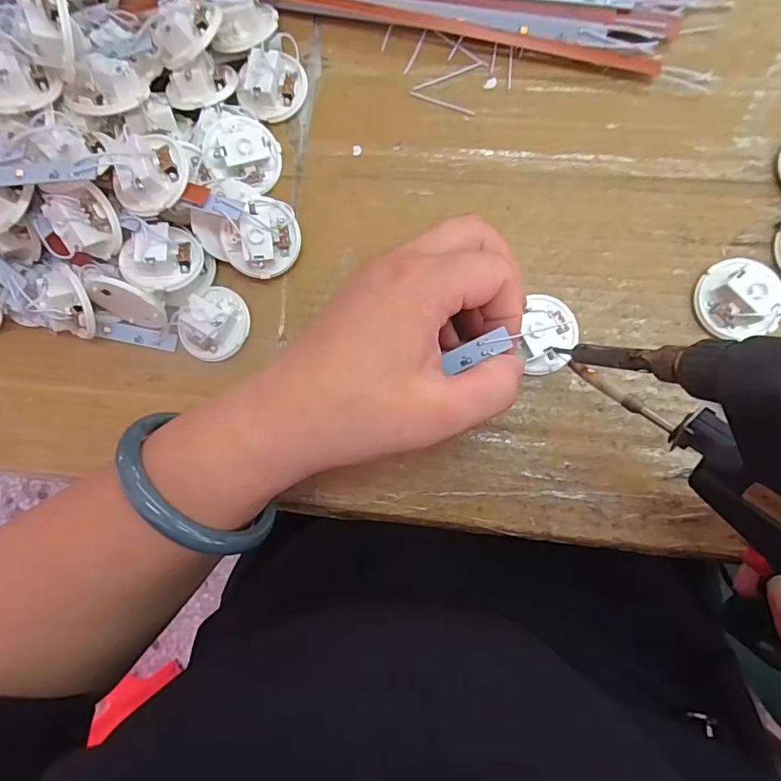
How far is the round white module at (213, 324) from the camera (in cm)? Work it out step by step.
Endpoints: (213, 286), (213, 363)
Actual span ≈ 3.9 cm
Span in the image = 363 − 286 = 77 px
Focal length ≈ 510 px
Distance from the camera = focal length × actual span / span in the image = 510 × 3.9 / 77 = 25.8 cm
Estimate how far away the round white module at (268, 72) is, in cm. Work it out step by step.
Endpoints: (278, 32), (278, 123)
Actual span ≈ 4.8 cm
Span in the image = 123 − 32 = 91 px
Distance from the camera = focal length × actual span / span in the image = 510 × 4.8 / 91 = 26.9 cm
